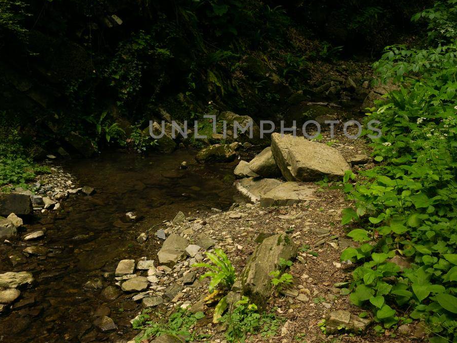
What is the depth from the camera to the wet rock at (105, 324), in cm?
369.5
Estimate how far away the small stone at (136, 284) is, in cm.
423.0
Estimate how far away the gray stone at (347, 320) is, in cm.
272.3
